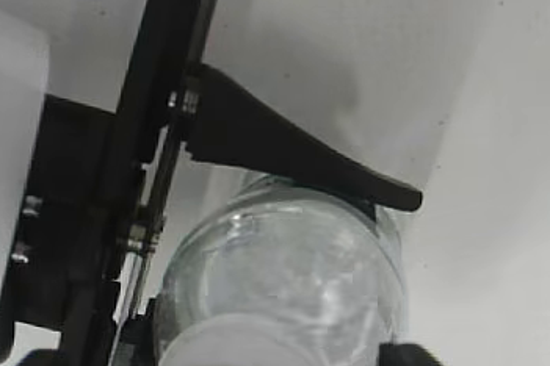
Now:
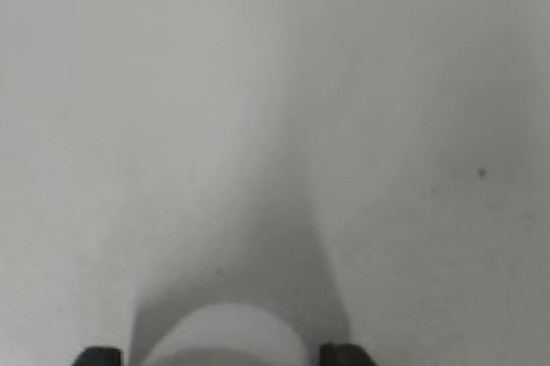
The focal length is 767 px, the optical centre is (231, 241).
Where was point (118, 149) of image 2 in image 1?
out of view
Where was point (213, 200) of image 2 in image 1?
out of view
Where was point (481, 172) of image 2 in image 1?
out of view
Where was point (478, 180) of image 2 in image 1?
out of view
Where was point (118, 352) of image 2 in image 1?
on the gripper
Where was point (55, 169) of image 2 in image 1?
out of view
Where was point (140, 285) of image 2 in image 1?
out of view
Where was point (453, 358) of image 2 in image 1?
out of view
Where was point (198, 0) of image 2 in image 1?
out of view
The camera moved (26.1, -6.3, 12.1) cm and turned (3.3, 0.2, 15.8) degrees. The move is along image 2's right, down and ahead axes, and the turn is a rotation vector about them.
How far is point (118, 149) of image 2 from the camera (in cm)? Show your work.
In image 1: out of view, so can't triangulate
Depth ≈ 11.4 cm
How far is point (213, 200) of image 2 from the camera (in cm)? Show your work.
In image 1: out of view, so can't triangulate
Depth ≈ 11.4 cm
